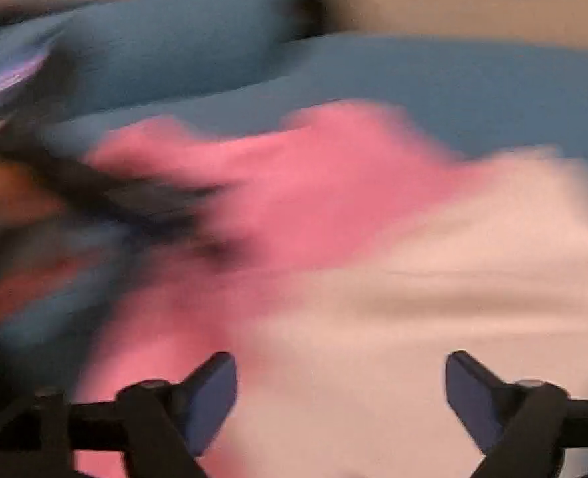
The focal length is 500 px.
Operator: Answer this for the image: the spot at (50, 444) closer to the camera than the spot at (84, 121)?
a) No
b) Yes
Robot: b
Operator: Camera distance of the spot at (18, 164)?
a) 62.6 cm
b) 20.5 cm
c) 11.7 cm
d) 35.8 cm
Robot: b
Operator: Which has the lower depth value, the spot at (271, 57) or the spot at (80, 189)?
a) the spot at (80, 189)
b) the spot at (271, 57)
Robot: a
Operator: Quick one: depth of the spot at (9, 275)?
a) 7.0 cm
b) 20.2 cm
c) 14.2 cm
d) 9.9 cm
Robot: b
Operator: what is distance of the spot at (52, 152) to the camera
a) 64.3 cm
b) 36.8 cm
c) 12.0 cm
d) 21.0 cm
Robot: d
